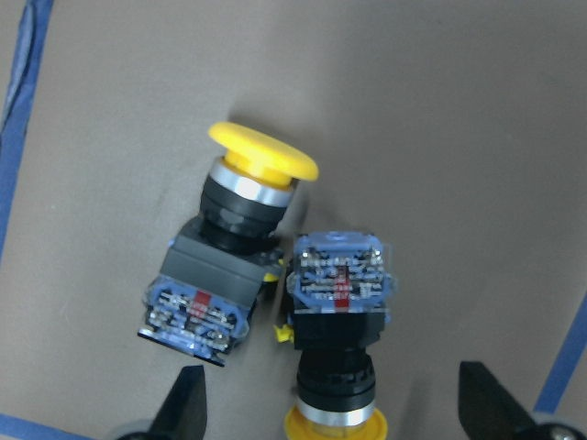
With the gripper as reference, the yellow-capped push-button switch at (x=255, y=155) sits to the left.
